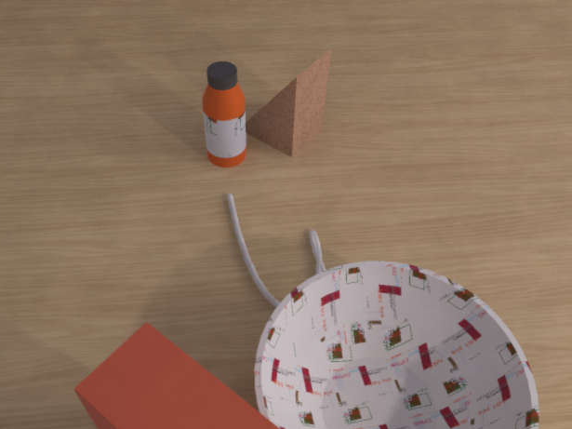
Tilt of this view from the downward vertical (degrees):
41°
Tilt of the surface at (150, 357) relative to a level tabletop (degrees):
0°
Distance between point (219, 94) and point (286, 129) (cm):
9.3 cm
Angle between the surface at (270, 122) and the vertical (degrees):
0°
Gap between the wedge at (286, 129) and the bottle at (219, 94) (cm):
1.9 cm
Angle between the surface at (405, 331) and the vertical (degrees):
42°
